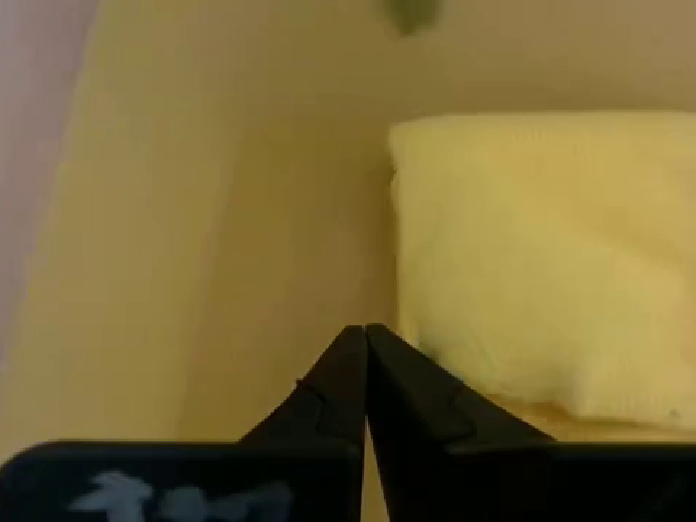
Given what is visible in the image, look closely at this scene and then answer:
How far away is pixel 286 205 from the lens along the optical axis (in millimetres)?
152

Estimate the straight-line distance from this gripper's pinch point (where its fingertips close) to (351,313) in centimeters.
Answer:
3.5

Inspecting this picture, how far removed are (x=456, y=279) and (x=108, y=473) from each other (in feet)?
0.325

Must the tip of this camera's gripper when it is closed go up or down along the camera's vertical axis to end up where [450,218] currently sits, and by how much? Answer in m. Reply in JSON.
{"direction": "up", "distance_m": 0.030}

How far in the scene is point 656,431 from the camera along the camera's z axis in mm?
115

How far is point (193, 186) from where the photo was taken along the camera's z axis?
0.155 metres

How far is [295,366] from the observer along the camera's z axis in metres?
0.141

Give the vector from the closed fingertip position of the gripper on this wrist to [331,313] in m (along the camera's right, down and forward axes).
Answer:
(-0.008, -0.003, 0.035)

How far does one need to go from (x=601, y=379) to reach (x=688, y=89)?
103 millimetres

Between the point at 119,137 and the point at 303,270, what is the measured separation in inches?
3.24

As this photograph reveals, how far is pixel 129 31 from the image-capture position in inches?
6.69

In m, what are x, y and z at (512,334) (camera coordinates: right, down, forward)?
(0.040, 0.018, 0.119)

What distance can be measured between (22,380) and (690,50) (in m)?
0.240

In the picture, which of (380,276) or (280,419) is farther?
(380,276)

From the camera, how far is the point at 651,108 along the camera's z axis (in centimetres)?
15.5

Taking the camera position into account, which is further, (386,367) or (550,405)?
(550,405)

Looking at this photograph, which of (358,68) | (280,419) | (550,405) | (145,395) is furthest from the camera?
(358,68)

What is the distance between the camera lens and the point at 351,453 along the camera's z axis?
0.035m

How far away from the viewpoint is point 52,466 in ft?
0.111

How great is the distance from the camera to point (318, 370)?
0.262 feet

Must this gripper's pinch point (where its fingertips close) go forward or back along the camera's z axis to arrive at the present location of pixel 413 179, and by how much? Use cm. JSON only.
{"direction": "forward", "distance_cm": 2.0}

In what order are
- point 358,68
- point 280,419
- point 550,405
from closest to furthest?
point 280,419, point 550,405, point 358,68

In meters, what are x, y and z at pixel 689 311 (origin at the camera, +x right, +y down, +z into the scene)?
(0.084, 0.012, 0.121)

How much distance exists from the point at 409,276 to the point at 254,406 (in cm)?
6.2

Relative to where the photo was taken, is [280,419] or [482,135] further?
[482,135]

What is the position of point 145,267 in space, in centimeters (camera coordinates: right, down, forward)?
(-6.6, 0.2, 15.0)
